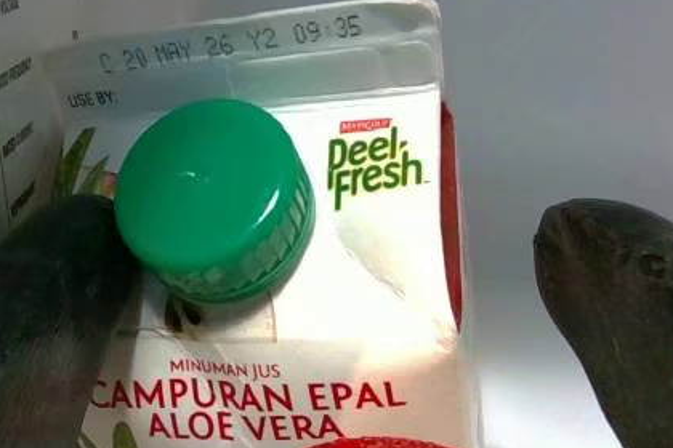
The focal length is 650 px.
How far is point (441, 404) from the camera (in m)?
0.087
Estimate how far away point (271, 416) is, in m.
0.092
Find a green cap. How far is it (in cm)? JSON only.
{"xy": [213, 200], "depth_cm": 8.2}
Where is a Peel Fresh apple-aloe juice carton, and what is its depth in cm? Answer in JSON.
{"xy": [294, 328], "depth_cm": 8.7}
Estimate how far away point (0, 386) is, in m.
0.060
